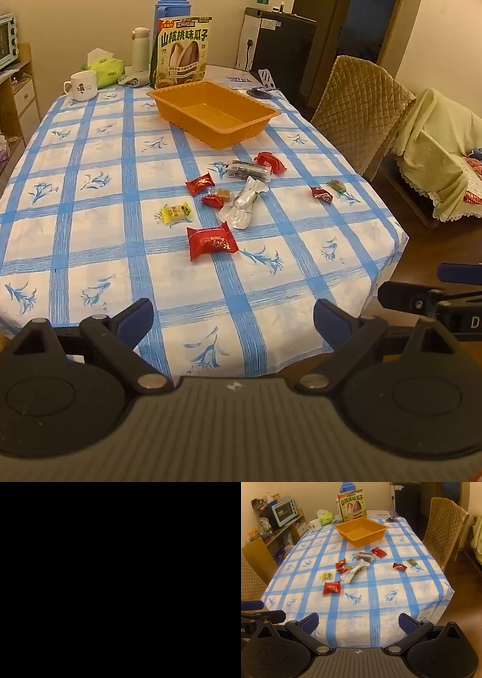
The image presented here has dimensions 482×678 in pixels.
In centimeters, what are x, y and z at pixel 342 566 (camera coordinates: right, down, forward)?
(-7.8, -5.3, 49.8)

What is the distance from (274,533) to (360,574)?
47.31 inches

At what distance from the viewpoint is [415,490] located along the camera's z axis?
929 mm

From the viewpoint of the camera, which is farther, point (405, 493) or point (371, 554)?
point (405, 493)

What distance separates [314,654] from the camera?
53 millimetres

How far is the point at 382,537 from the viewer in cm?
61.6

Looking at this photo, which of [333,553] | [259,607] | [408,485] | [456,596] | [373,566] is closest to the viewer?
[259,607]

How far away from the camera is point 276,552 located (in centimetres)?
133.9

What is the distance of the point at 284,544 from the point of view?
4.542ft

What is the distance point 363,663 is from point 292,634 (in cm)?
5.2

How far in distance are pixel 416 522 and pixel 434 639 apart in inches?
56.90

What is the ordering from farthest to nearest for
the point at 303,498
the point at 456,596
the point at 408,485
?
the point at 303,498
the point at 456,596
the point at 408,485

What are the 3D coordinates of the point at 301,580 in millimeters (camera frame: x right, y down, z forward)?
(-259, 0, 480)

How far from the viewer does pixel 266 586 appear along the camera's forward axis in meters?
0.984

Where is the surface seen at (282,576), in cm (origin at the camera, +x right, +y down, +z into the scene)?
(-39.3, -1.8, 52.4)

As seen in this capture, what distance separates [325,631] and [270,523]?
4.829ft

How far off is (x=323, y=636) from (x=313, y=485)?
1718 millimetres

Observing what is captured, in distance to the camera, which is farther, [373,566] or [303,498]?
[303,498]

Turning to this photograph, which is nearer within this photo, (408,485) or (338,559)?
(338,559)

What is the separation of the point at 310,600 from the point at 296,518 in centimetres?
149.7

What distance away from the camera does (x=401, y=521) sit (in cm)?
78.0

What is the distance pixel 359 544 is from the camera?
56.2 cm

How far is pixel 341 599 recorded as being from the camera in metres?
0.382
